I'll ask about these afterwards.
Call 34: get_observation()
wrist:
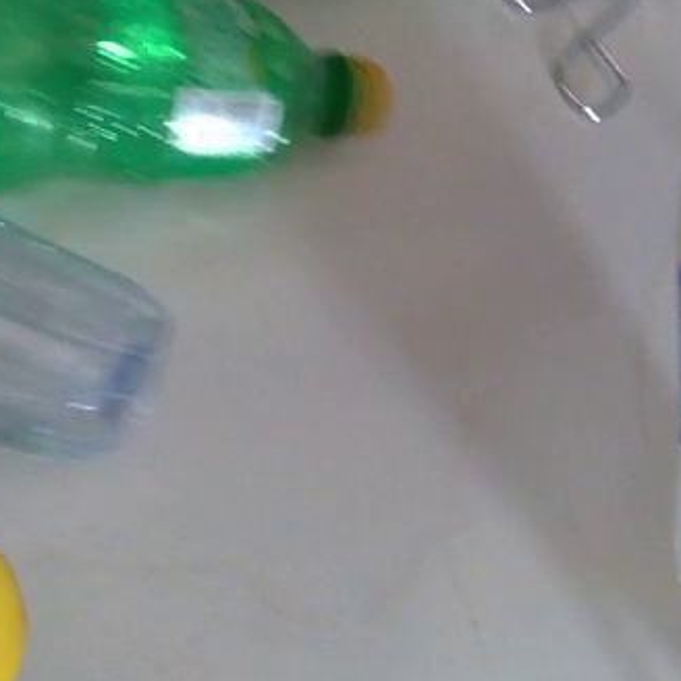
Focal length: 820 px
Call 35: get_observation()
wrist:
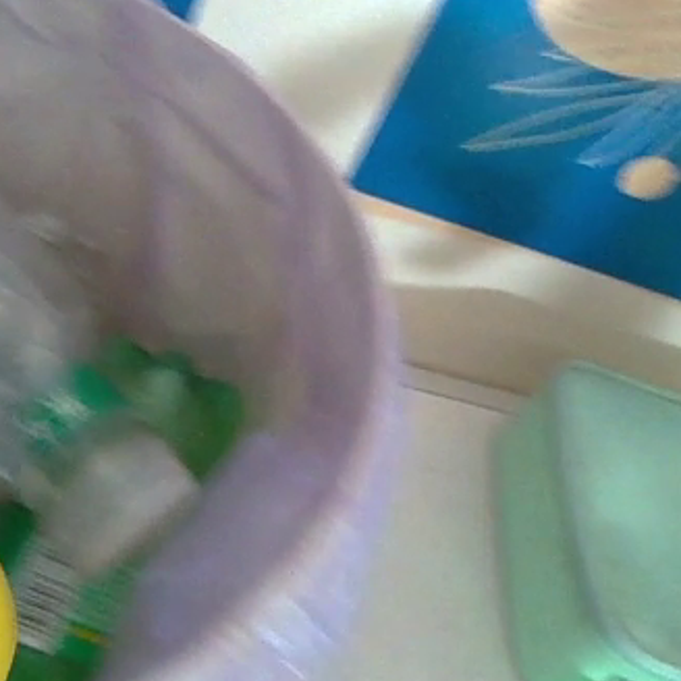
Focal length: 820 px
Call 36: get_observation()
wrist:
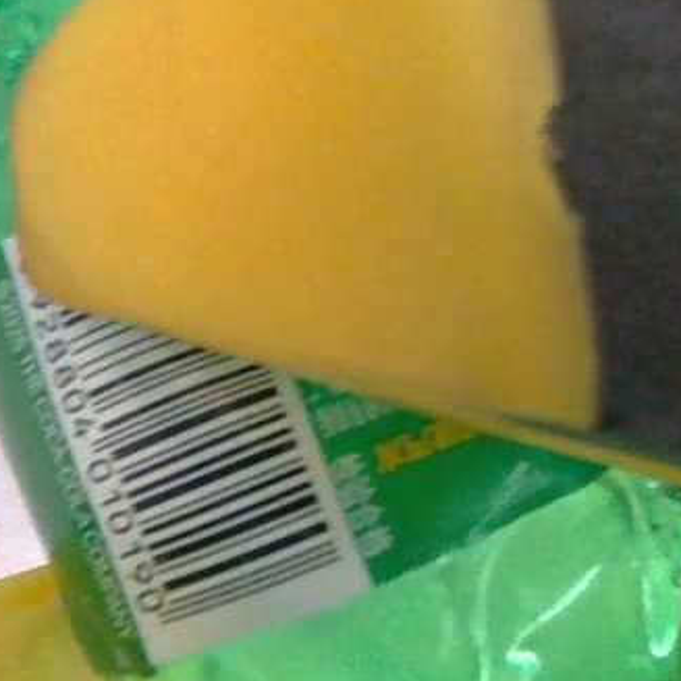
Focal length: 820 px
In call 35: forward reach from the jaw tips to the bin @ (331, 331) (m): 0.134
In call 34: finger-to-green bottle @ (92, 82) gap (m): 0.170
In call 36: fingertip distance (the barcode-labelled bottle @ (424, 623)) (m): 0.037
